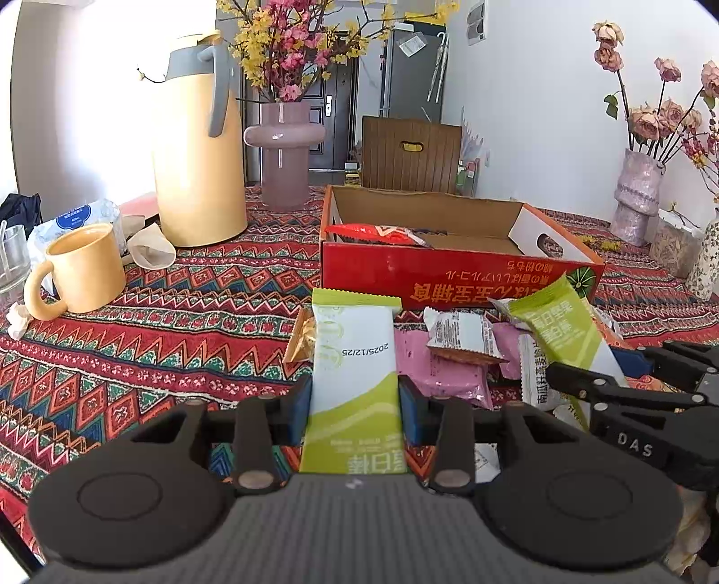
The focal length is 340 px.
Relative to the camera, the yellow mug at pixel (86, 270) sits at a depth of 27.5 centimeters.
Relative to the camera, the surface at (199, 361) sits at a depth of 25.0 centimeters.
Relative to the camera, the surface at (125, 194) sits at a depth of 251.9 centimeters.
Relative to the camera, the surface at (383, 103) sits at a depth of 278.0 centimeters.
Relative to the camera, the tall yellow jug at pixel (198, 148) sits at a depth of 37.3 centimeters.
Relative to the camera, the red packet at pixel (373, 234) sits at a depth of 30.7 centimeters.
The range from the camera to the open red cardboard box at pixel (450, 274) is 30.8 centimeters.
